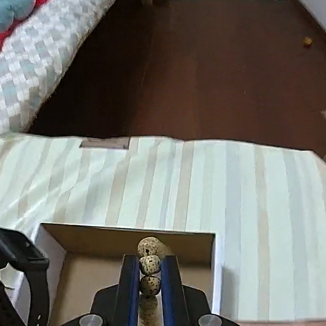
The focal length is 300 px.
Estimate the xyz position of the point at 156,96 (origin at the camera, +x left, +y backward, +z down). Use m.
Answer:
(0.025, -1.221, -0.278)

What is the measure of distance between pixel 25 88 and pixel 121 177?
0.371m

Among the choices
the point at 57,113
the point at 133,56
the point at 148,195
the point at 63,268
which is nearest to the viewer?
the point at 63,268

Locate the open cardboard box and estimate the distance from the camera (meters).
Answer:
[55,246], 0.299 meters

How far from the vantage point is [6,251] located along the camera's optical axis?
0.162 metres

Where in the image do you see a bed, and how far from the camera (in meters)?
(36, 64), 0.637 meters

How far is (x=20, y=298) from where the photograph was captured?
0.227m

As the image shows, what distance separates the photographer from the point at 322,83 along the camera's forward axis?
3.889ft

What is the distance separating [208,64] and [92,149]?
42.18 inches

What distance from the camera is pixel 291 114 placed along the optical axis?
3.524ft

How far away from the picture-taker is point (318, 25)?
143.4cm

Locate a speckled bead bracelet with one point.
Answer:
[150,266]

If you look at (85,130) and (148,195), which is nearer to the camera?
(148,195)

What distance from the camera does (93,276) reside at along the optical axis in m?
0.299

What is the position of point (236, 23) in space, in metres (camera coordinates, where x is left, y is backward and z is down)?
(-0.447, -1.626, -0.859)

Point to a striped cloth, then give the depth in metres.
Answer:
(271, 198), 0.335 metres

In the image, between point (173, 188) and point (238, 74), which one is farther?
point (238, 74)

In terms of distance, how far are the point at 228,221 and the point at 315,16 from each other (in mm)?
1750

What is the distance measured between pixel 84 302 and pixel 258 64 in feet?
4.322

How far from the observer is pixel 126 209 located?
0.352m

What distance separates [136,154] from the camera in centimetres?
39.8
